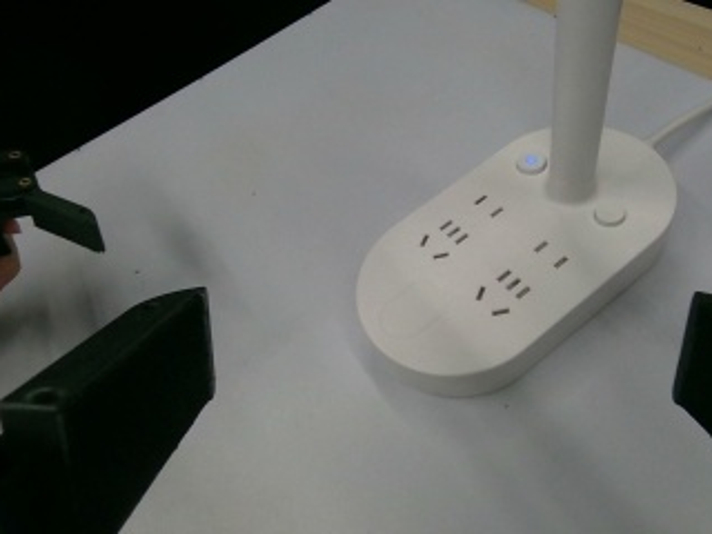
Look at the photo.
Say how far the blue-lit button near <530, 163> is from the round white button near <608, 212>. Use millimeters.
roughly 51 mm

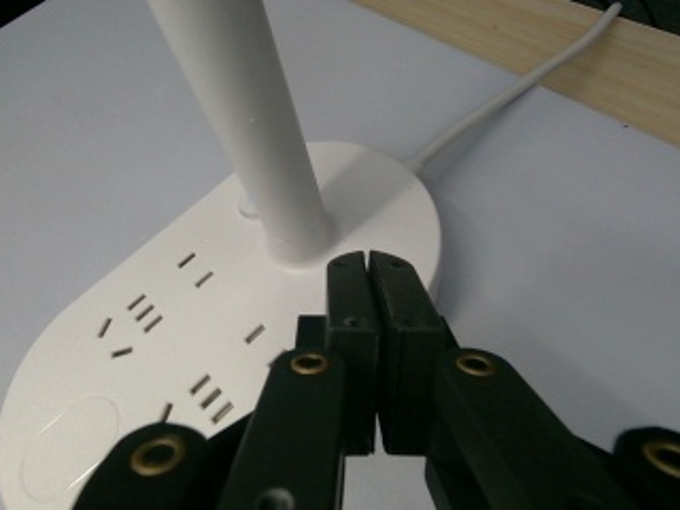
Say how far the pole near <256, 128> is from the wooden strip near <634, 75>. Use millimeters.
roughly 237 mm

